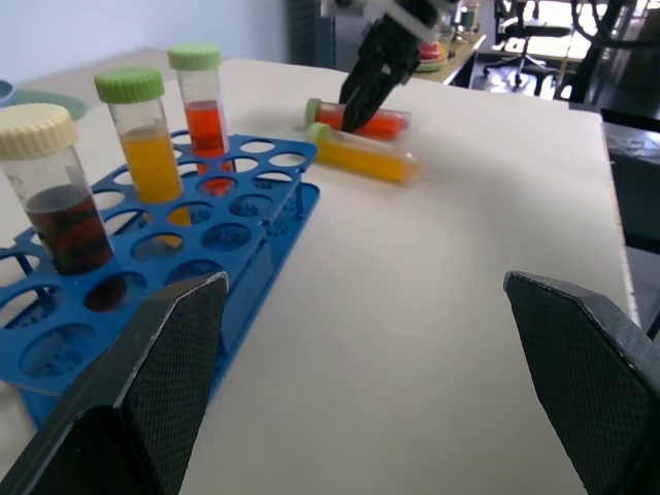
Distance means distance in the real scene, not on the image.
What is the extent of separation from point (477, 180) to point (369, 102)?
0.427ft

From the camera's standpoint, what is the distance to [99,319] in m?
0.174

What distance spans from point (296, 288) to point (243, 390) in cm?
7.6

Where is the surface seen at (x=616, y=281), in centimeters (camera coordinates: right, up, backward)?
(19.0, -2.1, -26.8)

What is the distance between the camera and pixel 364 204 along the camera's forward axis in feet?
1.099

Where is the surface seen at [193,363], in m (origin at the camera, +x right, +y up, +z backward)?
(-0.027, -0.022, -0.079)

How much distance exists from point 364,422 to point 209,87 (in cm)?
23.6

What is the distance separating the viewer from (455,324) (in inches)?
9.15

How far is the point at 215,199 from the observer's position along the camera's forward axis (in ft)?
0.835

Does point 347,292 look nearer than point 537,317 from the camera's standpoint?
No

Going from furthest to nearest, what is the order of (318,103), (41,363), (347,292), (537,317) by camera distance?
1. (318,103)
2. (347,292)
3. (41,363)
4. (537,317)

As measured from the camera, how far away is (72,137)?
0.170 m

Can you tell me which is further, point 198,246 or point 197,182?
point 197,182

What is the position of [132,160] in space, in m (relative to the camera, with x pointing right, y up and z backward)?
(-0.114, 0.052, -0.234)

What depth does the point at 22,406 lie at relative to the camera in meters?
0.187

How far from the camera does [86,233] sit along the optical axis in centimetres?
19.0

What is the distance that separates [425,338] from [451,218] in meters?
0.130

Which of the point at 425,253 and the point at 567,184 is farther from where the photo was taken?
the point at 567,184

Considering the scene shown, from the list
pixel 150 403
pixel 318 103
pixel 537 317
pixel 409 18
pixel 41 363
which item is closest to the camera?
pixel 150 403

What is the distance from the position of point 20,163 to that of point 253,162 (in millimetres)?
210

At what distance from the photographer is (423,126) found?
475 mm

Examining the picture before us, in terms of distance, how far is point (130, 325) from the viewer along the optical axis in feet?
0.227

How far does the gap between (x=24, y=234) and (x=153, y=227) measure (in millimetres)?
68
